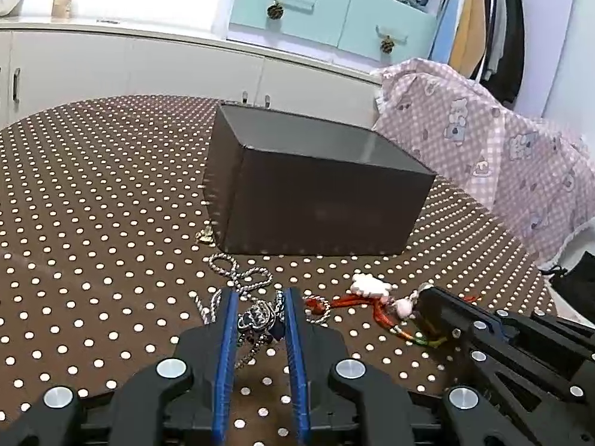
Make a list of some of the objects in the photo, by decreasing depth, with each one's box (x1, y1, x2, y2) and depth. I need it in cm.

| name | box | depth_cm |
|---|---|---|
| white cabinet | [254, 59, 378, 128] | 105.5 |
| white cabinet | [122, 38, 264, 102] | 94.3 |
| white cabinet | [8, 30, 131, 122] | 86.3 |
| black box | [203, 104, 435, 255] | 20.0 |

